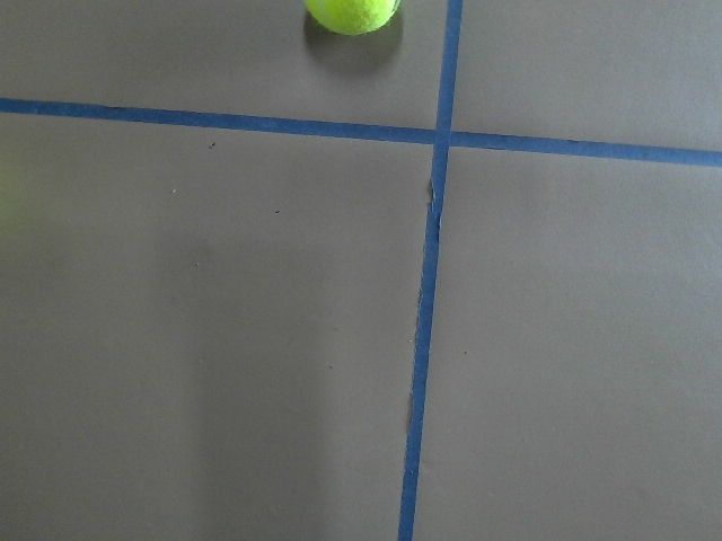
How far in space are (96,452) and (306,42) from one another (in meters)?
0.327

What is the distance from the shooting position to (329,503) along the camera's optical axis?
0.368 metres

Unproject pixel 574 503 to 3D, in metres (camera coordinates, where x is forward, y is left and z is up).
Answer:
(0.361, -0.147, -0.163)

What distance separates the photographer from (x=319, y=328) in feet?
1.199

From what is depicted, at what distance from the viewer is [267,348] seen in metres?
0.367

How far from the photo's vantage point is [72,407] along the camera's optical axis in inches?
14.71

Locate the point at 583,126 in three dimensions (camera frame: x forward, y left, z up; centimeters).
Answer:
(35.5, -15.1, 9.7)

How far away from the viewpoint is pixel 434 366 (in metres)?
0.363

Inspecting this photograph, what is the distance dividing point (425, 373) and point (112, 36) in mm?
323

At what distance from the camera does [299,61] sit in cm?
36.2

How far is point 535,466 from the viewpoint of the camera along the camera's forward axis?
14.24 inches

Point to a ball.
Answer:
(352, 12)

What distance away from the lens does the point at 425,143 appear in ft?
1.180

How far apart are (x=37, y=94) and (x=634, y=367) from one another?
46.0 cm

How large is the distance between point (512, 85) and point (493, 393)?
213 millimetres
